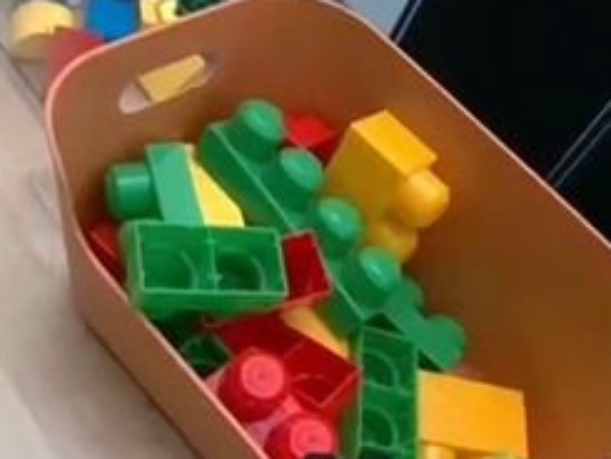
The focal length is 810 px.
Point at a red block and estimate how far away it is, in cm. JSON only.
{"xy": [310, 135], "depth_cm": 42.5}
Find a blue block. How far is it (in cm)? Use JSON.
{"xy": [105, 13], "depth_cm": 48.7}
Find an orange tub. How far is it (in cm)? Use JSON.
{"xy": [577, 333], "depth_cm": 38.7}
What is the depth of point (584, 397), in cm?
39.0
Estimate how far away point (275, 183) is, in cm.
39.5
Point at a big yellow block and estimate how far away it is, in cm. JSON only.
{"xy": [382, 178], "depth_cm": 39.7}
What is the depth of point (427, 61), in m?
1.74
